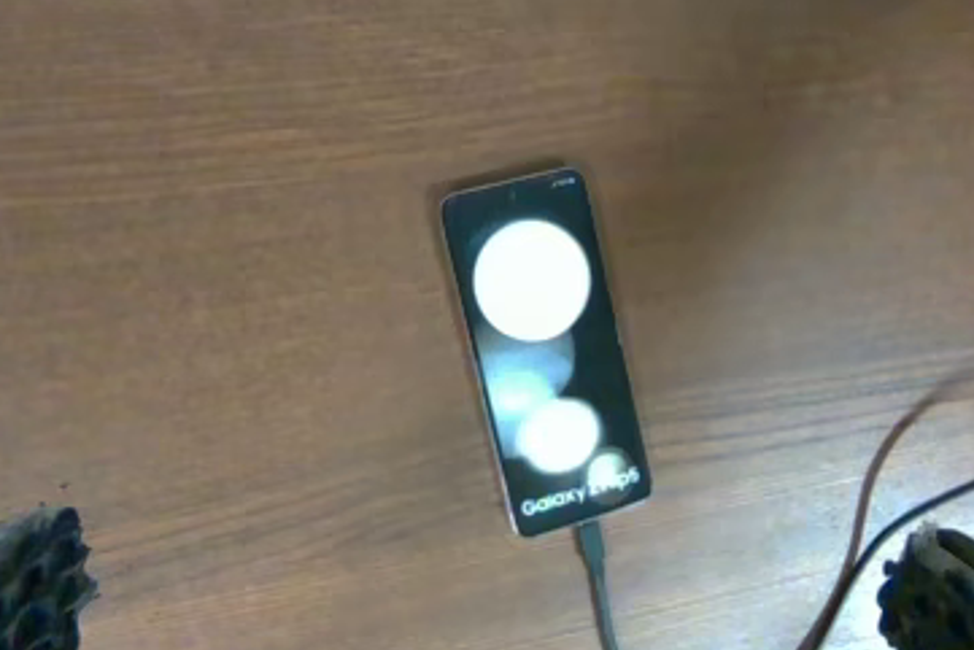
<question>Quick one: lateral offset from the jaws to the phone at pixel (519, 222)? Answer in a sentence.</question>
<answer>To line the gripper up with the phone at pixel (519, 222), it needs to move 0.6 centimeters to the right.</answer>
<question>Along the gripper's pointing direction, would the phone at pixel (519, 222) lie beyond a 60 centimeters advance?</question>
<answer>no</answer>
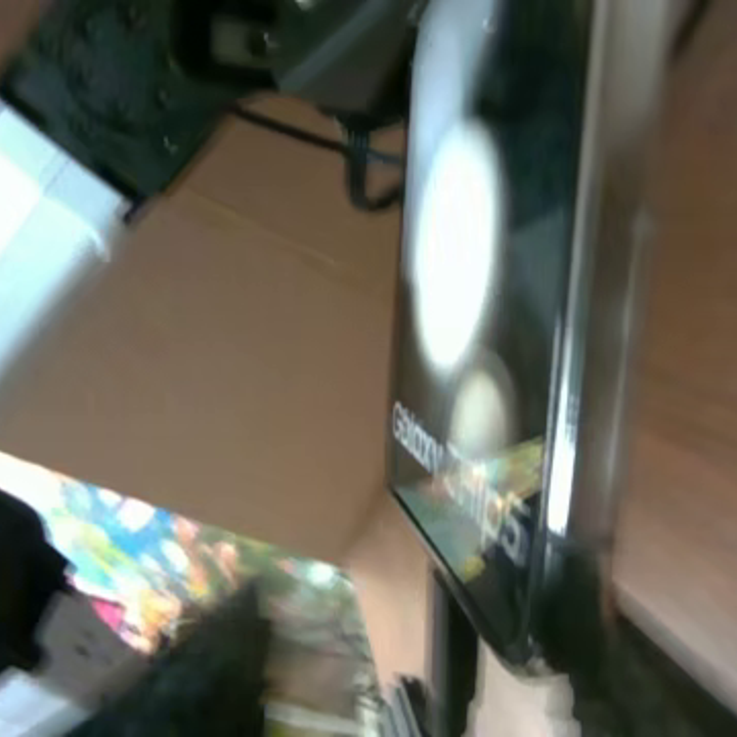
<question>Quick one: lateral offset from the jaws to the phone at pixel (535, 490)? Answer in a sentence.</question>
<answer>To line the gripper up with the phone at pixel (535, 490), it needs to move 1.2 centimeters to the right.</answer>
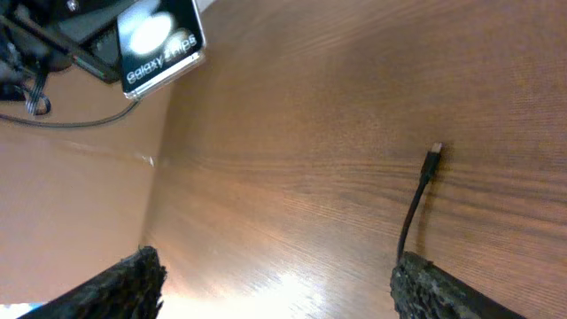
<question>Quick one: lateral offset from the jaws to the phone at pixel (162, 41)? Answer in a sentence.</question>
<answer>To line the gripper up with the phone at pixel (162, 41), it needs to move 8.5 centimeters to the left.</answer>
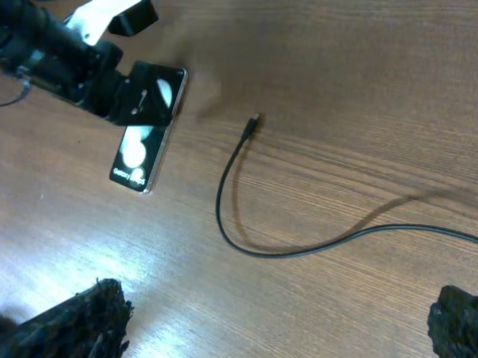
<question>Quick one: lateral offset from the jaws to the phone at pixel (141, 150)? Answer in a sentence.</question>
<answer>To line the gripper up with the phone at pixel (141, 150), it needs to move 18.4 centimeters to the left.</answer>
